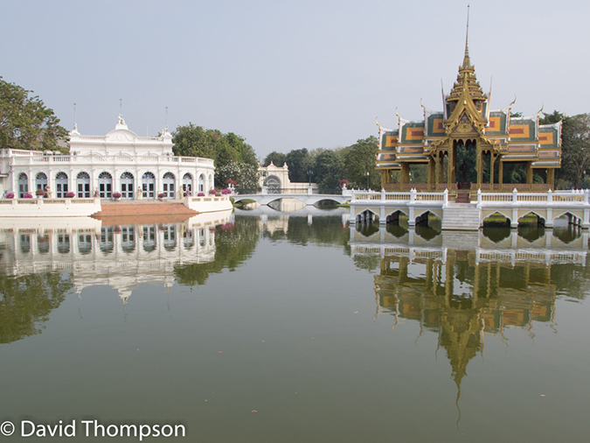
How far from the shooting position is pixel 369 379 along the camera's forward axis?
22.0 ft

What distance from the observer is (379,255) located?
58.4ft

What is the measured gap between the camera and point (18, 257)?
16953mm

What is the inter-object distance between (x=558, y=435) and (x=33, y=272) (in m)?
14.4

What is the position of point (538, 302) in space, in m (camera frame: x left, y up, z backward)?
(-5.73, -1.90, -10.71)

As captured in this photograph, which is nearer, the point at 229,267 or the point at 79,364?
the point at 79,364

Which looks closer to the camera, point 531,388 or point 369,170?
point 531,388

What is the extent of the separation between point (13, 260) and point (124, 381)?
12.4 m

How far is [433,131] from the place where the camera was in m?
30.2

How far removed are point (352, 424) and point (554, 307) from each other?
7010 mm

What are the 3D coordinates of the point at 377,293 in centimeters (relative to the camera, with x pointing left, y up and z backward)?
(-209, -184, -1162)

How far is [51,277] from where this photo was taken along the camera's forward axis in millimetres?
13453

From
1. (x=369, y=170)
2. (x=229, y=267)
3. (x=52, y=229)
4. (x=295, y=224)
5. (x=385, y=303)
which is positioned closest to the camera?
(x=385, y=303)

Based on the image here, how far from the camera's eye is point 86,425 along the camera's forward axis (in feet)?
18.4

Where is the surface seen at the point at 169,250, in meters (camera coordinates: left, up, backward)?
(5.19, -1.21, -18.81)

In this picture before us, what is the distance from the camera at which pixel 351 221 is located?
1163 inches

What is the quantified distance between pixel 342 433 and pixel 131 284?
8802 mm

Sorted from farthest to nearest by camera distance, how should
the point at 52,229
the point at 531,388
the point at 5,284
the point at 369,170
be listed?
the point at 369,170, the point at 52,229, the point at 5,284, the point at 531,388

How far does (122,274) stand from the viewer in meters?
14.0

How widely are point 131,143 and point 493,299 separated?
151 ft

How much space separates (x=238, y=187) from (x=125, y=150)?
21.0 meters

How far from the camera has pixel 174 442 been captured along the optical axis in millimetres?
5281

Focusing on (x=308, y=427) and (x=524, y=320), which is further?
(x=524, y=320)
